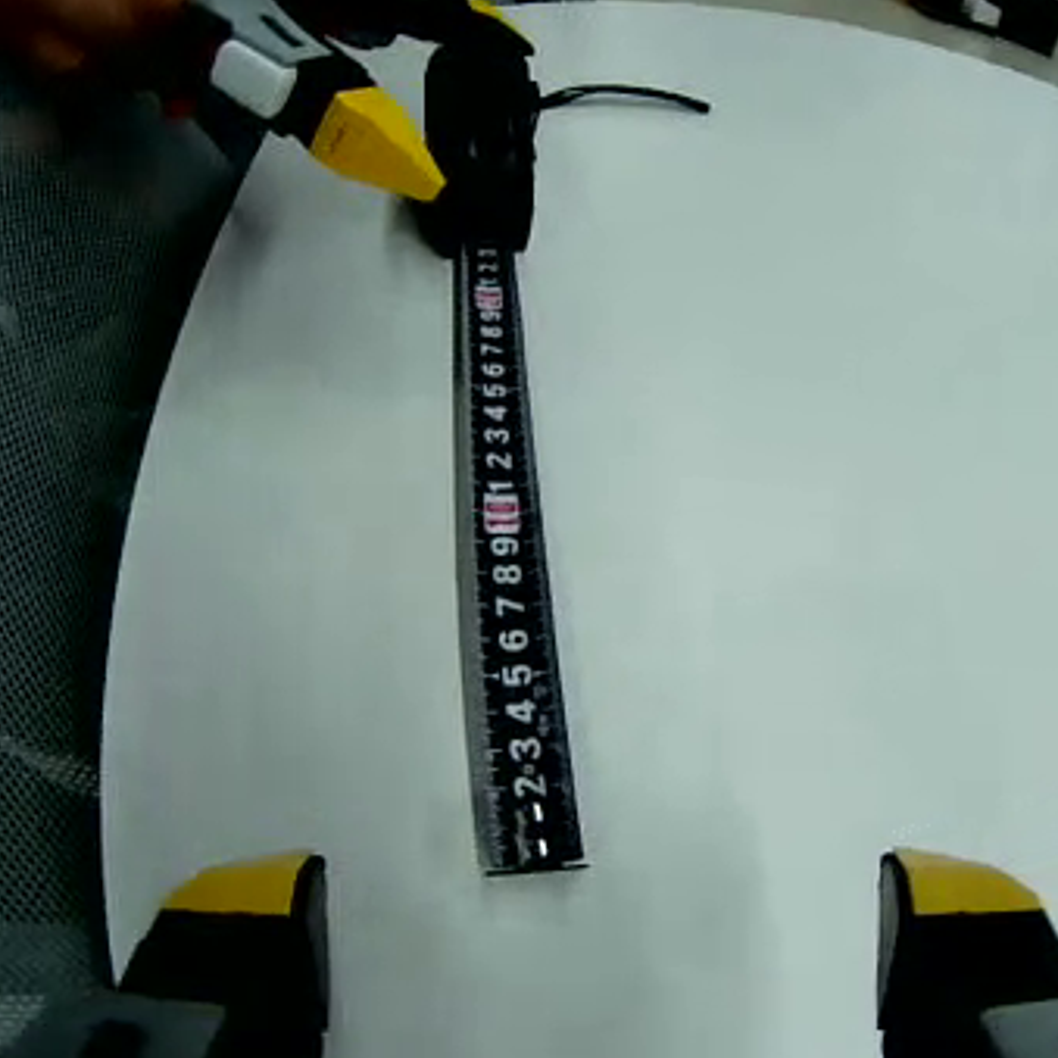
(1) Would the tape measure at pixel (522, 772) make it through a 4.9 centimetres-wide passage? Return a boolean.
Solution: True
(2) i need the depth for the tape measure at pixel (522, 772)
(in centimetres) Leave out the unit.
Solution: 16.0
